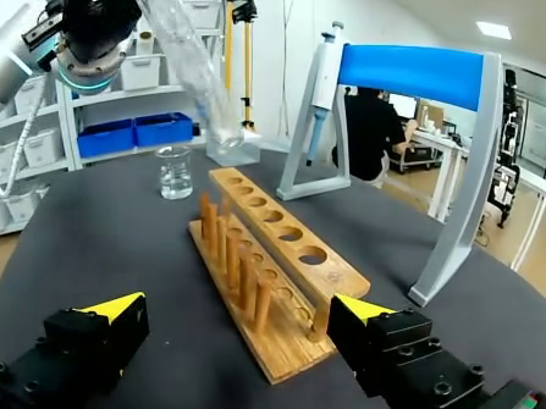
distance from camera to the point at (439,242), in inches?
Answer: About 9 inches from the camera.
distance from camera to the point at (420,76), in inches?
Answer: About 9 inches from the camera.
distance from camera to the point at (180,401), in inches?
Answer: About 5 inches from the camera.
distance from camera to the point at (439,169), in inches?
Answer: About 135 inches from the camera.
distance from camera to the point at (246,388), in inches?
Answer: About 6 inches from the camera.
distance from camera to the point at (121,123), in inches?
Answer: About 71 inches from the camera.
